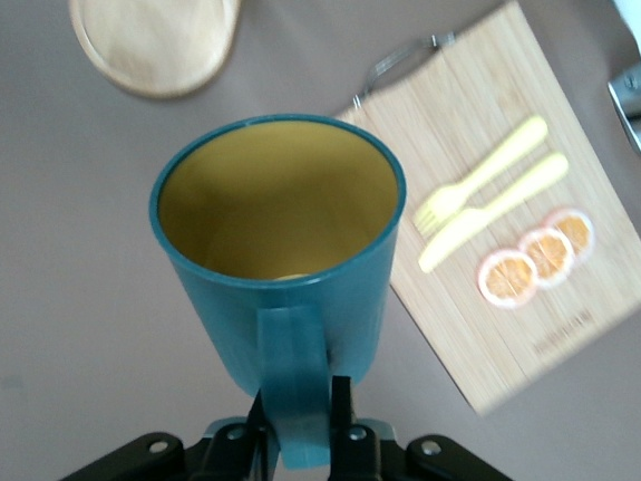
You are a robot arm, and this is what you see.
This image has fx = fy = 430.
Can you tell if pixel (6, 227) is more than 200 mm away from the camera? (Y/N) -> Y.
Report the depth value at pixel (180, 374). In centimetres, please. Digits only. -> 42.9
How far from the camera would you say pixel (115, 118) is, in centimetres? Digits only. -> 40.0
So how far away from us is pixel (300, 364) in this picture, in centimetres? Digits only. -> 11.2
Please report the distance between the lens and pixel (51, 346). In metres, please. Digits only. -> 0.417
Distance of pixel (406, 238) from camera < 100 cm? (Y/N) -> Y.
